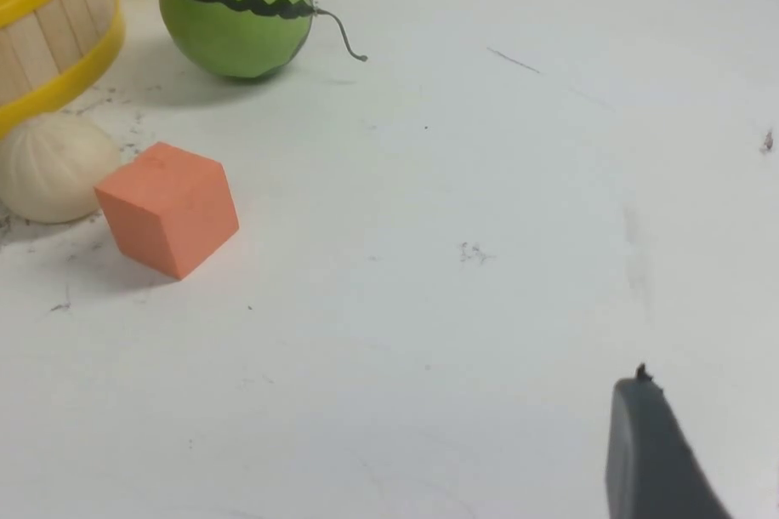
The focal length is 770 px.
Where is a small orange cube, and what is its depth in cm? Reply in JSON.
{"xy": [164, 195], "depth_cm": 29.4}
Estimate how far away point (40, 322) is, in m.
0.297
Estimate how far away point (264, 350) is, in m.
0.280
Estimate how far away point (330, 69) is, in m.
0.421
